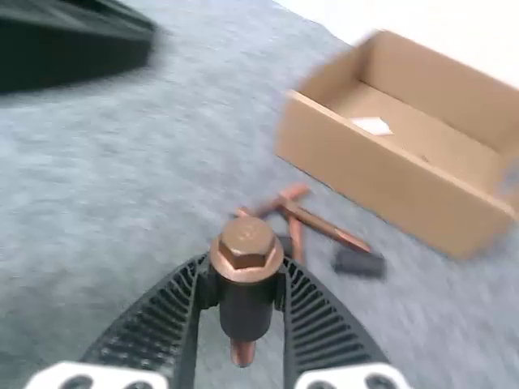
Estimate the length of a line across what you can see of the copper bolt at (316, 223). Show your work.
Real span ≈ 7.5 cm
Opposite edges: (283, 205), (368, 252)
Apparent span = sqrt((368 - 283)^2 + (252 - 205)^2) = 97 px
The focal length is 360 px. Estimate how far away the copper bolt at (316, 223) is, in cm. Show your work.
Distance from the camera = focal length * real span / apparent span = 360 * 7.5 / 97 = 27.8 cm
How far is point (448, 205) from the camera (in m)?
0.266
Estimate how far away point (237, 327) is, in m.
0.125
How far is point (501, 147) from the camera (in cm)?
39.4
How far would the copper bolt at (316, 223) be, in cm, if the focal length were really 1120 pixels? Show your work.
Distance from the camera = focal length * real span / apparent span = 1120 * 7.5 / 97 = 86.6 cm
